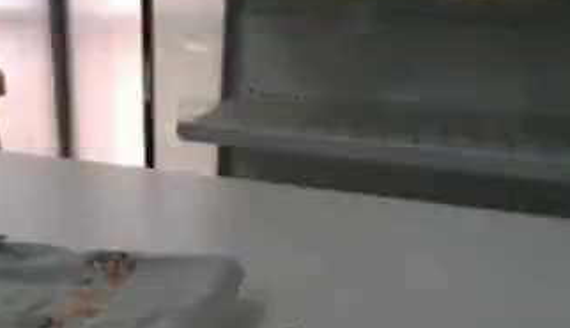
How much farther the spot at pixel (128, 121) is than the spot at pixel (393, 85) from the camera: 47 cm.
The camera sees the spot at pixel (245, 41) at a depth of 155 cm.
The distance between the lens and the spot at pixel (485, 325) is 38 cm.
